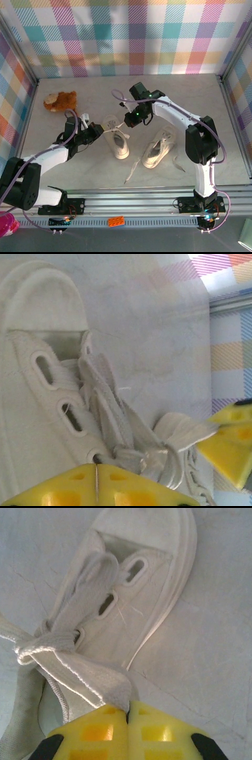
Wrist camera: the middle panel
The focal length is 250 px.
Query: Which has more distance from the camera: point x=73, y=494 or point x=114, y=346? Answer in JSON.
Result: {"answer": "point x=114, y=346"}
Query: Need depth of point x=132, y=359 from the camera. In cm, please. Answer in JSON.
Result: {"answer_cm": 34.0}
Query: Which object has the greater depth, point x=207, y=371 or point x=180, y=272? Answer in JSON.
Result: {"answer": "point x=207, y=371"}
Query: Say the depth of point x=154, y=294. In cm, please. Answer in JSON.
Result: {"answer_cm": 42.3}
